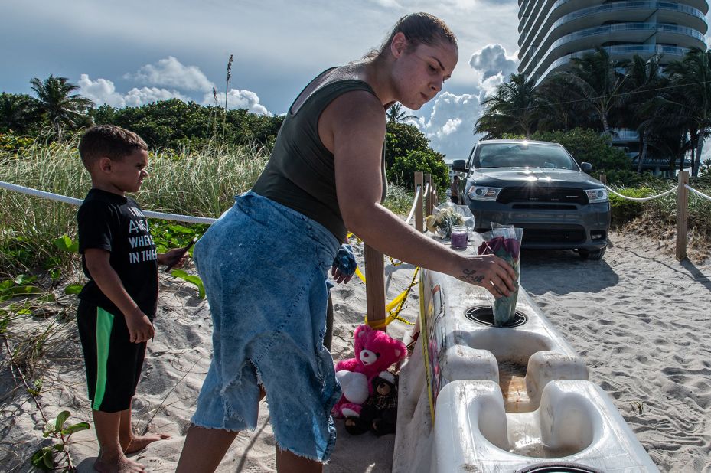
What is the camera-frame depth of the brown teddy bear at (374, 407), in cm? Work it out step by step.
Edges: (383, 372), (383, 435)
Physical size across the view ≈ 35.7 cm
Size in pixels = 435 − 372 = 63 px
Focal length ≈ 470 px
Distance = focal length × physical size ÷ size in pixels = 470 × 35.7 ÷ 63 = 266.3 cm
